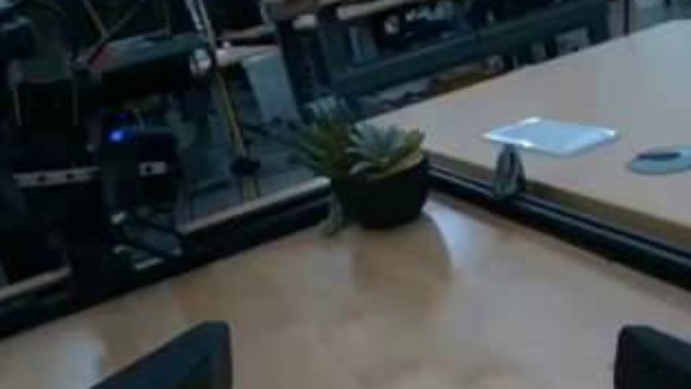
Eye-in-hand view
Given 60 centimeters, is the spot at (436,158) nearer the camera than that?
no
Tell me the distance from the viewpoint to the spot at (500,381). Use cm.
Depth: 41.1 centimeters.
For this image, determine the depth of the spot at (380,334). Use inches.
I'd say 19.7 inches.
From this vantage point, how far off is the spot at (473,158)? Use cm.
Around 83.2 centimeters.
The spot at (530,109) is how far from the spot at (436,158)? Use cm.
They're about 18.3 centimeters apart.
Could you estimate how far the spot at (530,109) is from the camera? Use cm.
It's 98.0 centimeters away.
